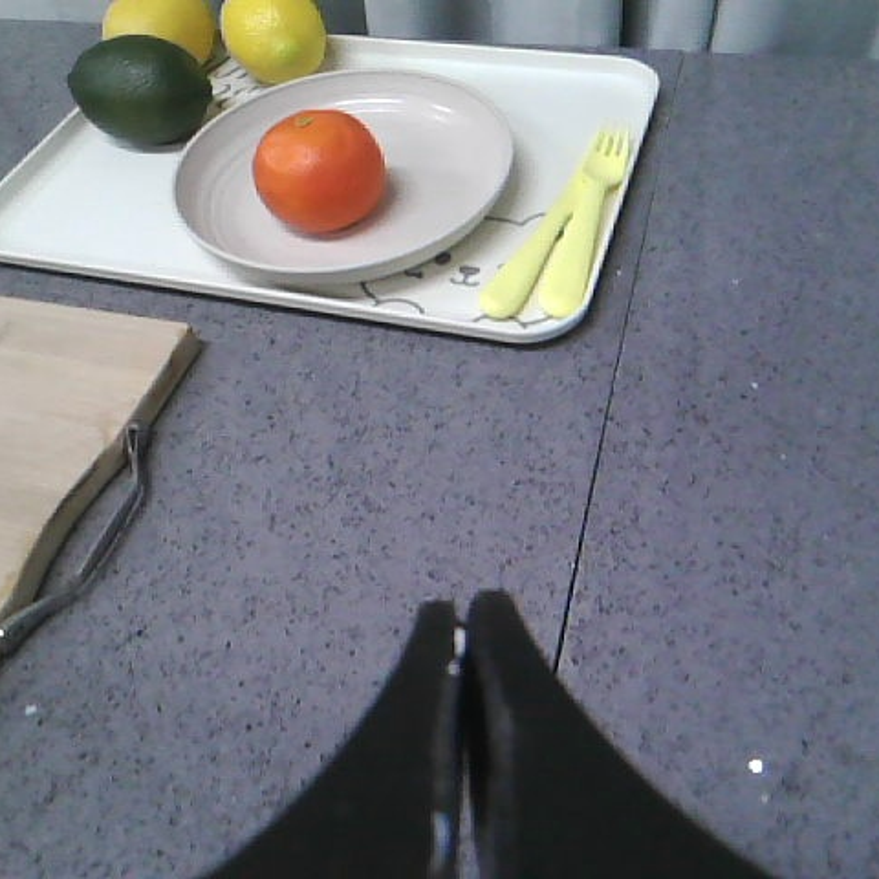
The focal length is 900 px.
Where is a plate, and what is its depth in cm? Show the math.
Location: (447, 145)
Edge pixels: (186, 226), (508, 125)
Size in pixels = √((508 − 186)² + (226 − 125)²) = 337 px
Actual size ≈ 19.7 cm
Distance = focal length × actual size / size in pixels = 900 × 19.7 / 337 = 52.6 cm
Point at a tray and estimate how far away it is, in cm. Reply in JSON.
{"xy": [85, 206], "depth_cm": 55.4}
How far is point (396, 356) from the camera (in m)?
0.457
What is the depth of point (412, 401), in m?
0.437
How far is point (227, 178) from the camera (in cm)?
55.2
